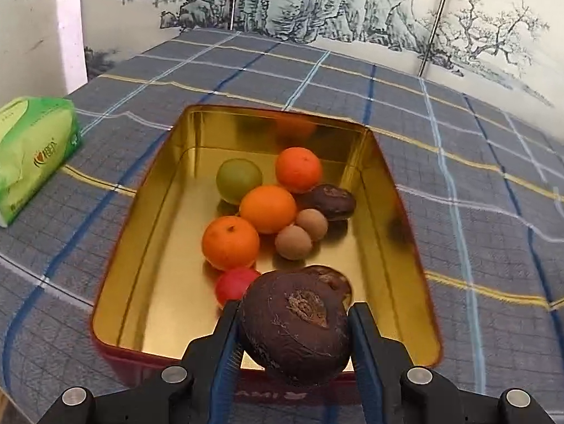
Does the small red fruit at (233, 282) fail to be nearer the camera than the dark fruit at (292, 317)?
Answer:
yes
If y counts upward from the bottom of the image, does max(y of the dark fruit at (292, 317), y of the brown fruit at (292, 242)) equal the y of the dark fruit at (292, 317)?
Answer:
no
Scanning the photo from top to bottom, do you reach the brown fruit at (292, 242) after the dark fruit at (292, 317)?
Answer:
no
